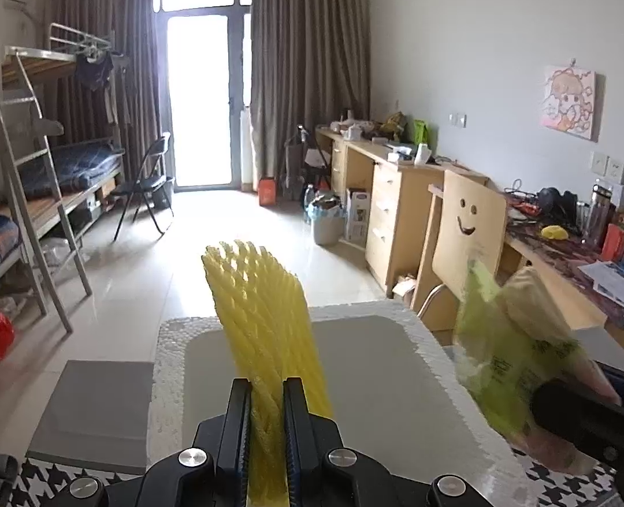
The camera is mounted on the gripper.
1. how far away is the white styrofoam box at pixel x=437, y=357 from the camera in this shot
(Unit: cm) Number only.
19.1
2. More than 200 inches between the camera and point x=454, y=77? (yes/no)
No.
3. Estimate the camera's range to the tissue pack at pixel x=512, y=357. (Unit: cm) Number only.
10.1
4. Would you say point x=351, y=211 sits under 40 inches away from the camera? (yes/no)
No.
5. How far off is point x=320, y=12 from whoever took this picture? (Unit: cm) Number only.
284.7
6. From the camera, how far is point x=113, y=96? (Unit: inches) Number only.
97.3
